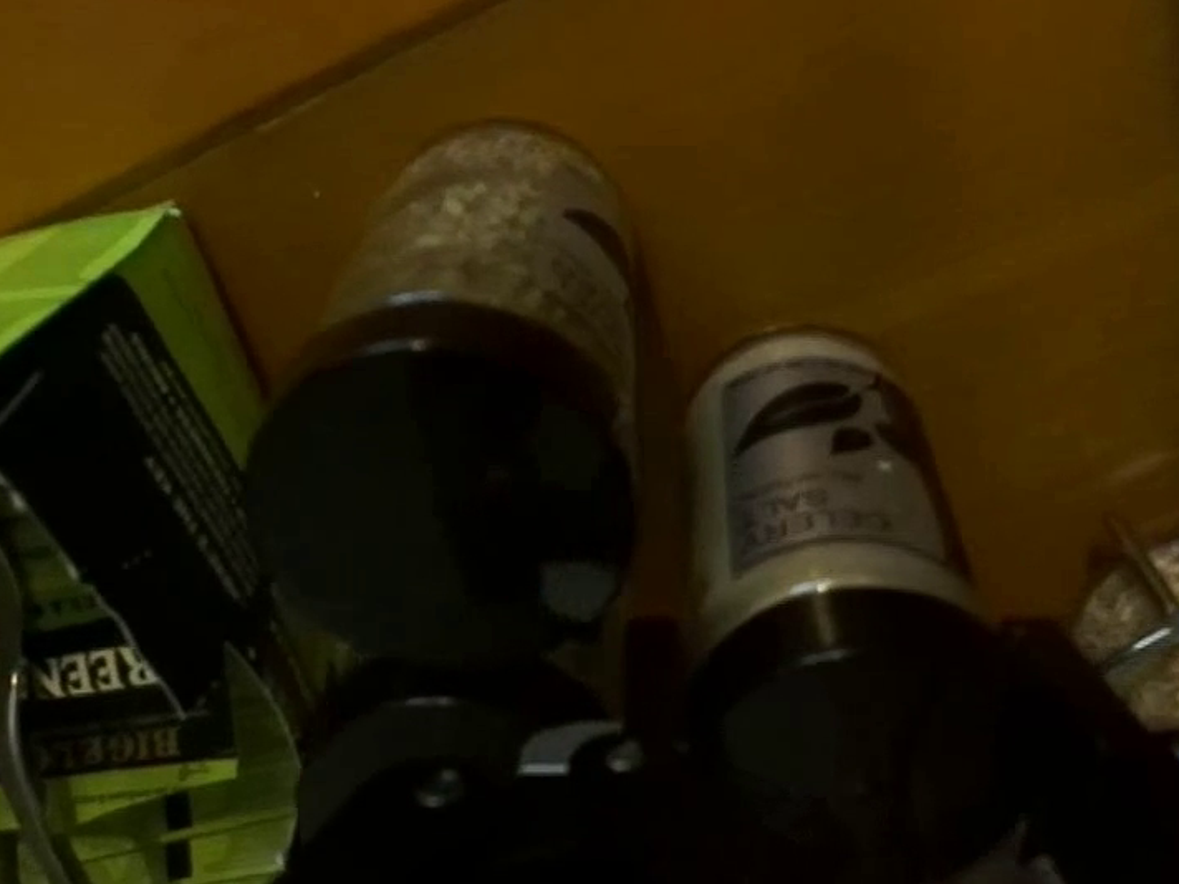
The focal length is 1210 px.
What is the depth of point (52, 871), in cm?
20.0
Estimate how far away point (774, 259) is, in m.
0.213
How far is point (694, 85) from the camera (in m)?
0.197
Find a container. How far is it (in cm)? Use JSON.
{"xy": [842, 643], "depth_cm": 14.6}
